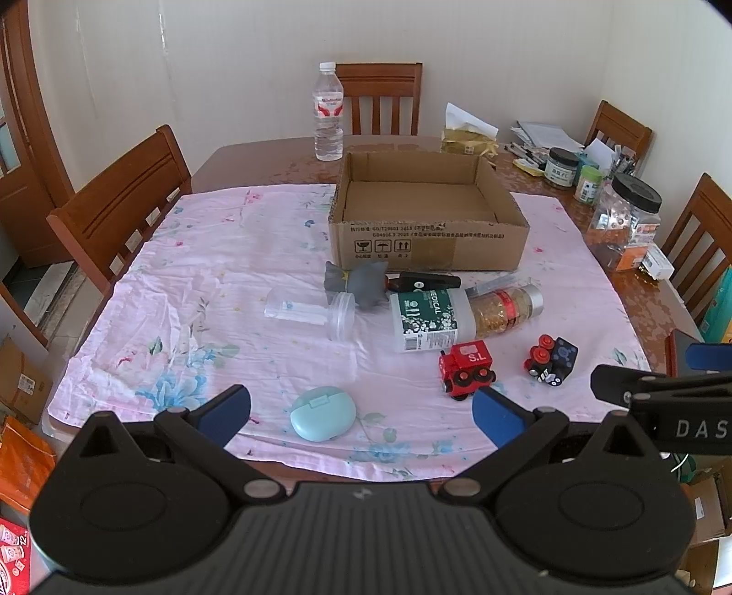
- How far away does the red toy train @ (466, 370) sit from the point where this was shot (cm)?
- 30.9 centimetres
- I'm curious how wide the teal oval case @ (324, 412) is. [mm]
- 59 millimetres
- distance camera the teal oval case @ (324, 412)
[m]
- 0.290 metres
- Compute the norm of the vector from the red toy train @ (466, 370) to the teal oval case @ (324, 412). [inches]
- 5.4 inches
